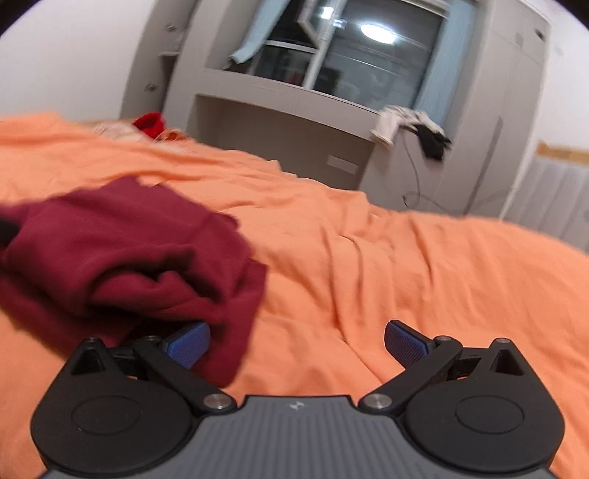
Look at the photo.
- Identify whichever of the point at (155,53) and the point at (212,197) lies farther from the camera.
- the point at (155,53)
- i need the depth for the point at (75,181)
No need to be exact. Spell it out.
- thirty-four centimetres
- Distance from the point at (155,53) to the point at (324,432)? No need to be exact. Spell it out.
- two hundred sixty-three centimetres
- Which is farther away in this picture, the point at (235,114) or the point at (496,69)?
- the point at (235,114)
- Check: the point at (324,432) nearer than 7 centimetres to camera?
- yes
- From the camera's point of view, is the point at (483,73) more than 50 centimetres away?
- yes
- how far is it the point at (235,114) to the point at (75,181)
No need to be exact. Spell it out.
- two hundred seventeen centimetres
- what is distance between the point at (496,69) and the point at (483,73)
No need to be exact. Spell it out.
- fourteen centimetres
